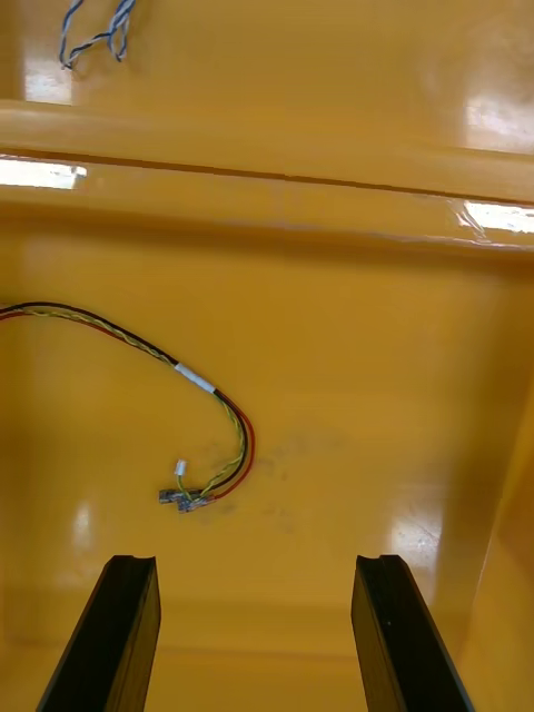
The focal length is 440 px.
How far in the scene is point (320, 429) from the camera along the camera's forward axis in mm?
246

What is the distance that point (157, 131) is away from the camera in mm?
148

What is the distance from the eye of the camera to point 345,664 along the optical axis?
29.0cm

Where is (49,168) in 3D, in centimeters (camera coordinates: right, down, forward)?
(-7.2, -6.5, 15.0)

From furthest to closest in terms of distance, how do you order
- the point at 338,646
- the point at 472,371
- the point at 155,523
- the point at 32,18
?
1. the point at 338,646
2. the point at 155,523
3. the point at 472,371
4. the point at 32,18

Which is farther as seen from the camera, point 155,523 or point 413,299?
point 155,523

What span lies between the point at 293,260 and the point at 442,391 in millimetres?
110

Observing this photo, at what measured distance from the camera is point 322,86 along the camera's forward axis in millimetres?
201

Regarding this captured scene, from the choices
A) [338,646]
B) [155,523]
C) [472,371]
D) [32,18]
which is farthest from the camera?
[338,646]

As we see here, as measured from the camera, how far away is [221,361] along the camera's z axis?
23.5cm

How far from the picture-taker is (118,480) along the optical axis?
0.828ft

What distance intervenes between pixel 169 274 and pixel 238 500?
5.31 inches

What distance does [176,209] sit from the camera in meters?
0.155

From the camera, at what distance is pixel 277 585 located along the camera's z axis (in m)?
0.274

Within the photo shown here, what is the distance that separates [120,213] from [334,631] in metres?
0.283

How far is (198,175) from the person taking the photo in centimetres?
15.1

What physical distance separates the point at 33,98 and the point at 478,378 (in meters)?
0.264

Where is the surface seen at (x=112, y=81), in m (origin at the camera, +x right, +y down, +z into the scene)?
(-0.066, -0.125, 0.199)

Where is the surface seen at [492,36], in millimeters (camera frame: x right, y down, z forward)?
(106, -145, 197)

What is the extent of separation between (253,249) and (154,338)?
6.9 cm

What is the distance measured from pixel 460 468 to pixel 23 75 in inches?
11.90

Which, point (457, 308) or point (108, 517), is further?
point (108, 517)

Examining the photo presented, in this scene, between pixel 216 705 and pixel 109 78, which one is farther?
pixel 216 705
